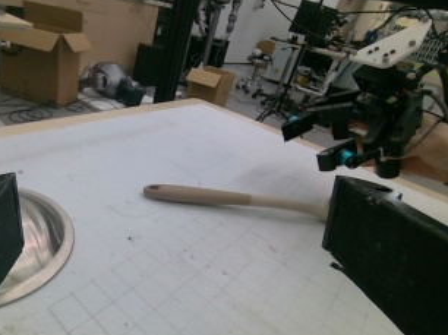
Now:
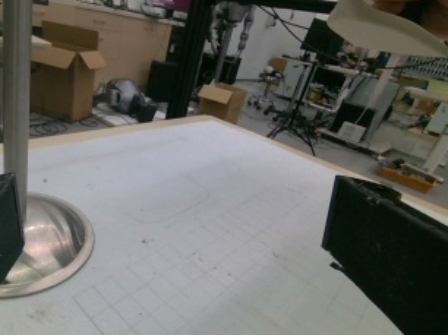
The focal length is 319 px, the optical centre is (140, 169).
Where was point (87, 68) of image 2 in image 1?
[71, 50]
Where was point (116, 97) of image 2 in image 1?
[102, 81]
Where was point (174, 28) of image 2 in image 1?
[161, 9]
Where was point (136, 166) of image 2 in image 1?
[122, 153]
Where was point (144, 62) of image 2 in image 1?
[130, 44]
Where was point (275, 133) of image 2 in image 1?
[264, 117]
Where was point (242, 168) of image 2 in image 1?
[234, 155]
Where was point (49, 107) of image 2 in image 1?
[32, 92]
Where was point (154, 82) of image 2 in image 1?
[141, 66]
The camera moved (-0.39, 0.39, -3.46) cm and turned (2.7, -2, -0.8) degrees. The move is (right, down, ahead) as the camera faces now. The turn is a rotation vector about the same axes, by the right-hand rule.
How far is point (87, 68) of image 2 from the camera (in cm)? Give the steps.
Same point in image 1: (71, 50)
Lens distortion: small
With the camera's turn undone = (71, 50) rotated by (-2.7, 2, 0.8) degrees = (85, 67)
Parallax in x = 85 − 87 = -2 px, too small to triangulate
Depth by eye ≈ 237.5 cm
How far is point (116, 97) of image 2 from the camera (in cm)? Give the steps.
Same point in image 1: (102, 81)
Lens distortion: small
With the camera's turn undone = (102, 81) rotated by (-2.7, 2, 0.8) degrees = (115, 97)
Parallax in x = 115 − 116 = -1 px, too small to triangulate
Depth by eye ≈ 276.3 cm
